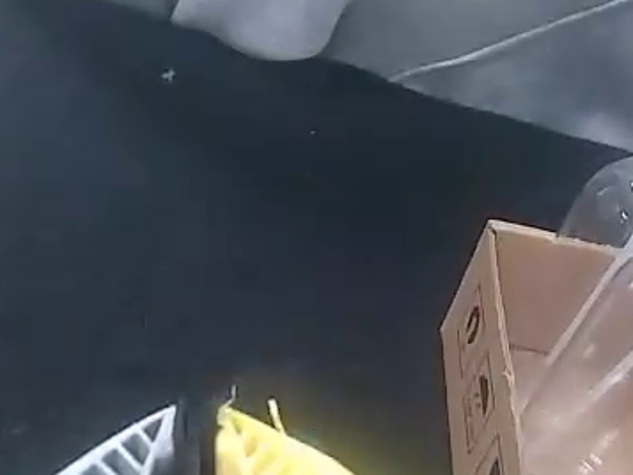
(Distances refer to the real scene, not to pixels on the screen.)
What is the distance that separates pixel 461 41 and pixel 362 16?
0.173 ft

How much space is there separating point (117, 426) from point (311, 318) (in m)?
0.088

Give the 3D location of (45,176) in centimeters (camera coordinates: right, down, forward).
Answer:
(-11.2, -2.5, 32.9)

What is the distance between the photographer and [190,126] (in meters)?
0.381

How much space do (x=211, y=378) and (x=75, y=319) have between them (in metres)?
0.052

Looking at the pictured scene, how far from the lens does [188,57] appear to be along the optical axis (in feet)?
1.402

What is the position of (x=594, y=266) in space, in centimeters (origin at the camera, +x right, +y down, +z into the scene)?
(8.8, 1.0, 26.2)

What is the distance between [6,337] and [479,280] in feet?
0.532

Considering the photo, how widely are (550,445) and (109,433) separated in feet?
0.485

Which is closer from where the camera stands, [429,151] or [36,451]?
[36,451]

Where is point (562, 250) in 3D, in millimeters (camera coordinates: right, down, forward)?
(83, 5, 278)

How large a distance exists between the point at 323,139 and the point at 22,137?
0.143 meters

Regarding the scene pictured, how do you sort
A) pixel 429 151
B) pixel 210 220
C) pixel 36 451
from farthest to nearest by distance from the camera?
pixel 429 151
pixel 210 220
pixel 36 451

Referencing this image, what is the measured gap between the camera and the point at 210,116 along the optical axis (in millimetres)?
392

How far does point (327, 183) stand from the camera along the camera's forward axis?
14.69 inches

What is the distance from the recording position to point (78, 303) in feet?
0.919

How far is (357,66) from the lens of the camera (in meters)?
0.458

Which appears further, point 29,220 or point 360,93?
point 360,93

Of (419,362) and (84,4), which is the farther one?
(84,4)

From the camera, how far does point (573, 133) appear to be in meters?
0.458

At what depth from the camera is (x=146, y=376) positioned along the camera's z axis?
26.4cm

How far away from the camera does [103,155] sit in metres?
0.349

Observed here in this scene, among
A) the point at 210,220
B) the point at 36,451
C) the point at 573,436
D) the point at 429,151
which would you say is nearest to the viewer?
the point at 36,451
